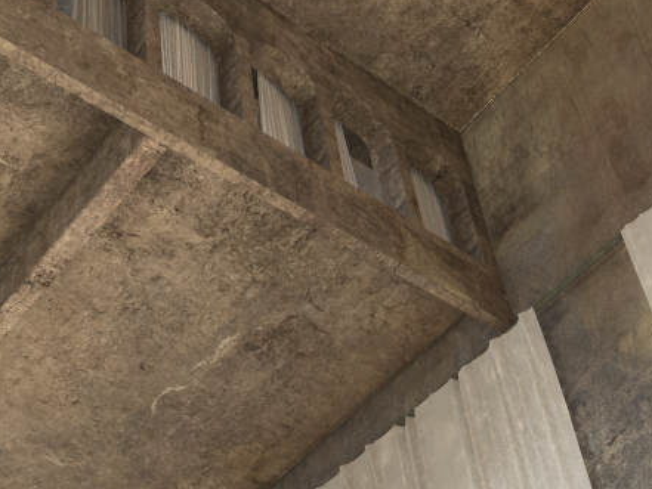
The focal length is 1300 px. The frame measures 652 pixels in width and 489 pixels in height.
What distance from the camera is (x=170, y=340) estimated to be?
1141 cm

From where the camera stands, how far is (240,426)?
1227 cm

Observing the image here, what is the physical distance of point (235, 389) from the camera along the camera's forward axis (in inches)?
469

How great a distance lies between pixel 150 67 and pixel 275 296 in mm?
2430

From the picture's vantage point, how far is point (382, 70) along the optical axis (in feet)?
40.9

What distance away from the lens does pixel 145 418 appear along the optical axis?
12.1m

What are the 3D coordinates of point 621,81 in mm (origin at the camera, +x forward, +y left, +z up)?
(11302, -2557, 1397)

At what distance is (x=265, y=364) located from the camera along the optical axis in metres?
11.7

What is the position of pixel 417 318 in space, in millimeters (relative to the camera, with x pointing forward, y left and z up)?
(11554, -818, -661)

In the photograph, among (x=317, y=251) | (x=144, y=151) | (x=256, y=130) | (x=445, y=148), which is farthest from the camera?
(x=445, y=148)

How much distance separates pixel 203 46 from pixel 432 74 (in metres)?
2.41

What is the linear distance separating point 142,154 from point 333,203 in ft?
5.29

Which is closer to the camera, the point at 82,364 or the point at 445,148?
the point at 82,364

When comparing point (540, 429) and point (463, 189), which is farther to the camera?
point (463, 189)

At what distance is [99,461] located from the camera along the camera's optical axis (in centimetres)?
1239

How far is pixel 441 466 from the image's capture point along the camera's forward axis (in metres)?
10.7

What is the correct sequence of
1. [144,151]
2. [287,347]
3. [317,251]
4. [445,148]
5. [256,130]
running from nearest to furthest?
1. [144,151]
2. [256,130]
3. [317,251]
4. [287,347]
5. [445,148]

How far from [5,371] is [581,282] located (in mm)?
5029

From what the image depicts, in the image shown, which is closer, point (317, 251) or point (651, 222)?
point (651, 222)

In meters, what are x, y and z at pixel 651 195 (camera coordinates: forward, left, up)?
(10.35, -2.60, 0.39)

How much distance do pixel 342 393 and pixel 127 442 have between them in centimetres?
208

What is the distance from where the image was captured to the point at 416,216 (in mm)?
11073

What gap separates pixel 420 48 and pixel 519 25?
3.09 feet
